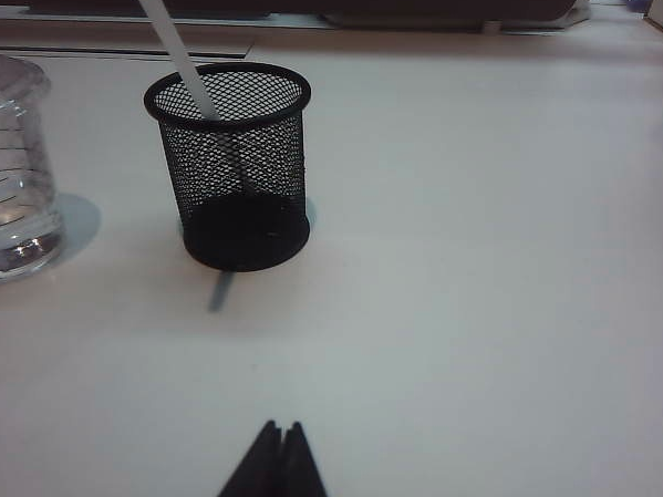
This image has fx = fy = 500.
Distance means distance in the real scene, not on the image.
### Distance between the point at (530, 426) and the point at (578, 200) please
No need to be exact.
About 21cm, straight-line.

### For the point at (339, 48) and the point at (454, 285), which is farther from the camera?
The point at (339, 48), it's more distant.

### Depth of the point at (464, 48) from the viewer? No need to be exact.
66cm, roughly.

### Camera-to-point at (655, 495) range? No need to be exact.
Depth: 20cm.

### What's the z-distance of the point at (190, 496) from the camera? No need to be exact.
Depth: 20cm.

